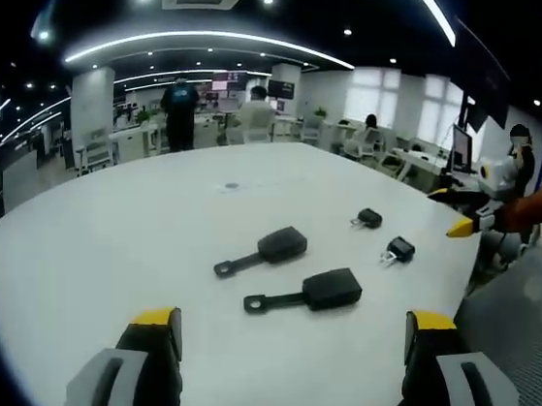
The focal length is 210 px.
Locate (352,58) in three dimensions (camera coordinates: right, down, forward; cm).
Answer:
(199.8, -385.1, 413.4)

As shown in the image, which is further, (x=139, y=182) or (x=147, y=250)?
(x=139, y=182)

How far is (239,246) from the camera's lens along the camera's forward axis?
34.6cm

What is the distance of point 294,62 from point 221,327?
6877 millimetres

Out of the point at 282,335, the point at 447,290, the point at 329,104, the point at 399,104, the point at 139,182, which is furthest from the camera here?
the point at 329,104

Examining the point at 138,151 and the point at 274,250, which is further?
the point at 138,151

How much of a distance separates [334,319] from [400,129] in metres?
4.988

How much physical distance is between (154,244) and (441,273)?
55.3 centimetres

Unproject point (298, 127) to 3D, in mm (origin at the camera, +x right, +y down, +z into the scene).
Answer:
(602, -1767, 4556)

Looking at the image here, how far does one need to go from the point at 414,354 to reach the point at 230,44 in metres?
5.743

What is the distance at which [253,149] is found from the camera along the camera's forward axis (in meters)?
1.012

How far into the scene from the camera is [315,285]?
9.65 inches

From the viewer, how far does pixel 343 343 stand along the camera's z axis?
0.625 ft

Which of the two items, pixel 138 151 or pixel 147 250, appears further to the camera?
pixel 138 151

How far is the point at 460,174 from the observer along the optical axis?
2.240 ft

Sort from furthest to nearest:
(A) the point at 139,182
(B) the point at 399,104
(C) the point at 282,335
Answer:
(B) the point at 399,104, (A) the point at 139,182, (C) the point at 282,335

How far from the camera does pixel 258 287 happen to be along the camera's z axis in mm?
269

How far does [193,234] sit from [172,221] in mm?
73

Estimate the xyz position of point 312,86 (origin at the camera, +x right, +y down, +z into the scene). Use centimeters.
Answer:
(121.5, -367.6, 565.3)

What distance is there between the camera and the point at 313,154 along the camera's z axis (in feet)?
3.374

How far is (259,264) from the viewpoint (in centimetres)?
31.1

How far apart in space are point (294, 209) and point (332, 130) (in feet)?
13.419

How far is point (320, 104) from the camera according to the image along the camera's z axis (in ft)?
18.205
